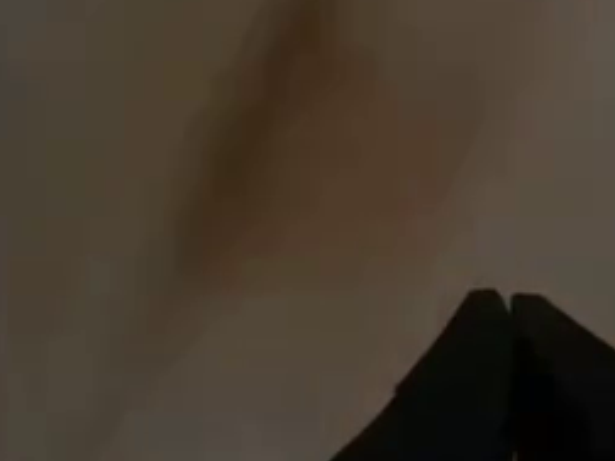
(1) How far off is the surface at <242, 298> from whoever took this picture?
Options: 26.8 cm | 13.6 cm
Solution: 13.6 cm
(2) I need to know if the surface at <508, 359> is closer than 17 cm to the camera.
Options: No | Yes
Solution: Yes
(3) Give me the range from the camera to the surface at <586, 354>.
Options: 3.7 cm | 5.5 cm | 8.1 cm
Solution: 8.1 cm
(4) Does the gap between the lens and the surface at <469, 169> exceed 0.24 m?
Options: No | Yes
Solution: No
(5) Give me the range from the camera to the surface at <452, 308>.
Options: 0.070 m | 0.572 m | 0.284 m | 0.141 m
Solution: 0.141 m
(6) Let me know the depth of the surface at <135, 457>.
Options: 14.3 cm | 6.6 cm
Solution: 14.3 cm
